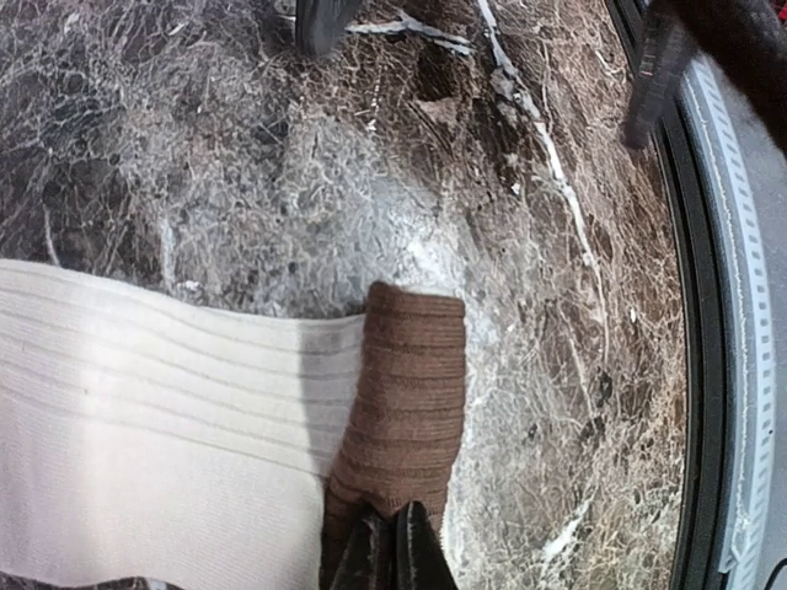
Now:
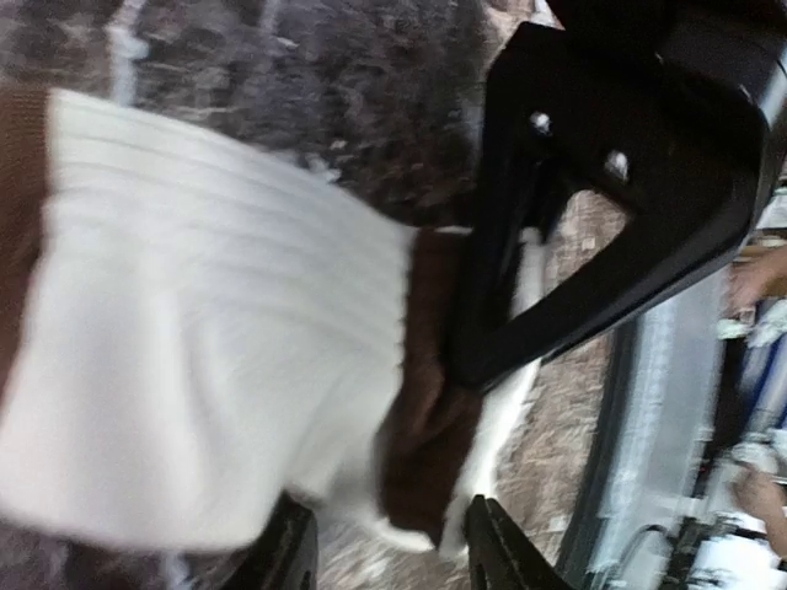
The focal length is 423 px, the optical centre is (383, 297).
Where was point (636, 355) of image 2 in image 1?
[731, 399]
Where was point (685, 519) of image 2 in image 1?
out of view
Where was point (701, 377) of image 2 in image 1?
out of view
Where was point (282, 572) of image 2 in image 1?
on the gripper
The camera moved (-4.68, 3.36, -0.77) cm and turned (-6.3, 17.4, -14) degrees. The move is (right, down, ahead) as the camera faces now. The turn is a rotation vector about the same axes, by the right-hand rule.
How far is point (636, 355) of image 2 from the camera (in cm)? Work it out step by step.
In image 1: (731, 399)
Lens distortion: too large to triangulate
Depth by eye ≈ 23.2 cm
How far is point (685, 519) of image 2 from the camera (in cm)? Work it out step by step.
In image 1: out of view, so can't triangulate
Depth by eye ≈ 51.7 cm
